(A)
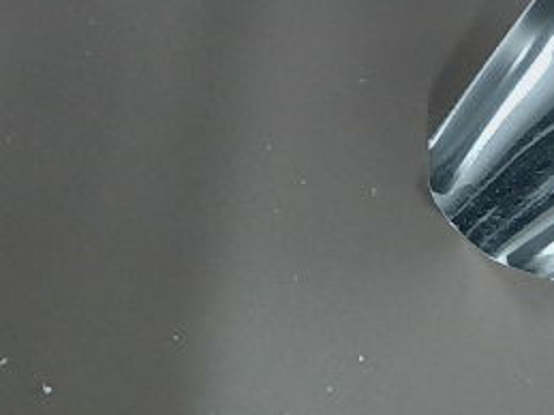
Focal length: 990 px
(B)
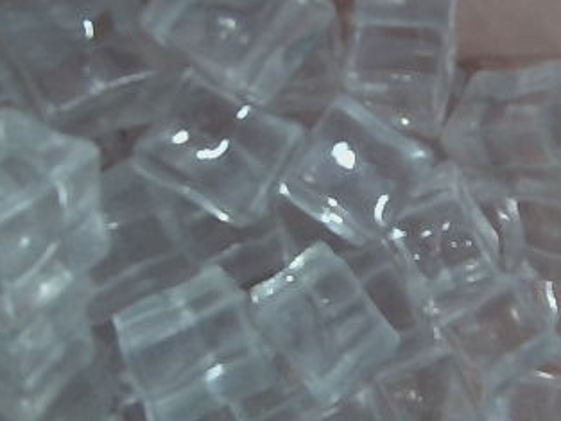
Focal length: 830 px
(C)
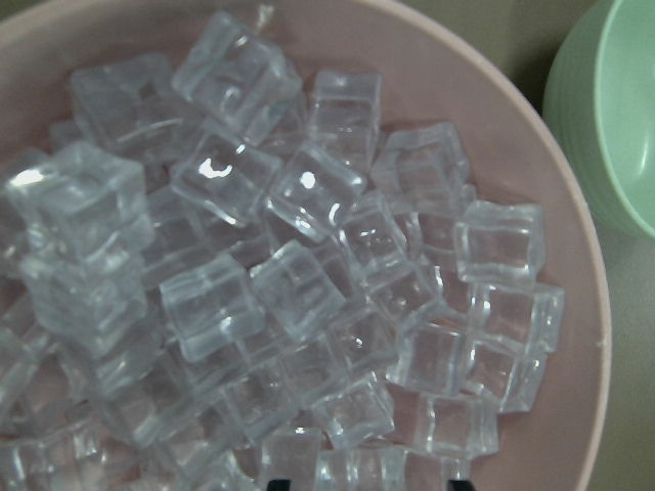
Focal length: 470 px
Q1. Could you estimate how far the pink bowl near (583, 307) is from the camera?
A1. It's roughly 15.0 cm from the lens.

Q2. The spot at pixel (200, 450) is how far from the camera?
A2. The depth is 15.9 cm.

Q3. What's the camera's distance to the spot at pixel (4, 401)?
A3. Around 12.6 cm.

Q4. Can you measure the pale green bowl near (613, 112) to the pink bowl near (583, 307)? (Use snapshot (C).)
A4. It comes to 16.9 cm.

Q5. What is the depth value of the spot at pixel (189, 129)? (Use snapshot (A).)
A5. I'd say 37.8 cm.

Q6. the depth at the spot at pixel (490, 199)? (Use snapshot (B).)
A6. Close to 18.3 cm.

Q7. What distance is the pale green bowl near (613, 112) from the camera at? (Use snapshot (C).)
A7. Maybe 26.6 cm.

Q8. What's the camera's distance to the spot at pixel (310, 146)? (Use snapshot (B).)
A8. The depth is 16.5 cm.

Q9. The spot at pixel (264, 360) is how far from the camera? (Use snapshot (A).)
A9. Around 38.2 cm.

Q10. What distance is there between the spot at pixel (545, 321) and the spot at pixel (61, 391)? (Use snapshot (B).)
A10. Best guess: 10.5 cm.

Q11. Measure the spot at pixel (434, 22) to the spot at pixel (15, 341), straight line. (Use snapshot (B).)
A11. 9.8 cm

